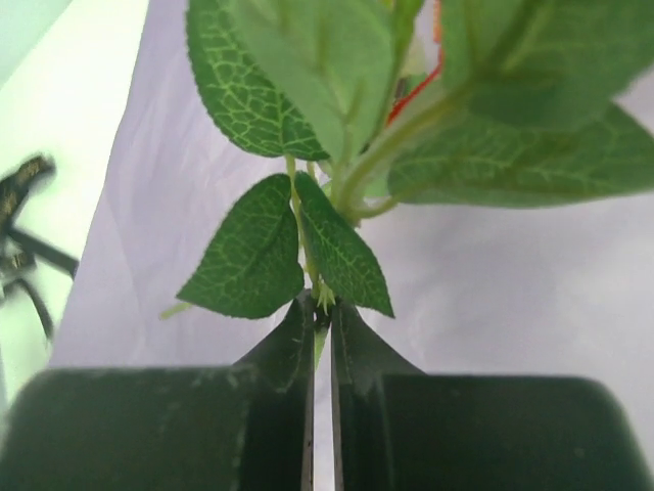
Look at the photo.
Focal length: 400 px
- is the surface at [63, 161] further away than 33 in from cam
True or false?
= False
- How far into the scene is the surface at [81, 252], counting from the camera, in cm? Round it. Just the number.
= 46
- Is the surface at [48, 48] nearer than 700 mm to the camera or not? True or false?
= True
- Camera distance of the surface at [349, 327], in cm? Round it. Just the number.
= 10
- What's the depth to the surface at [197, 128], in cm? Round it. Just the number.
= 36
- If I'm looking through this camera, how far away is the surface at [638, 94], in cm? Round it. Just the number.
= 20
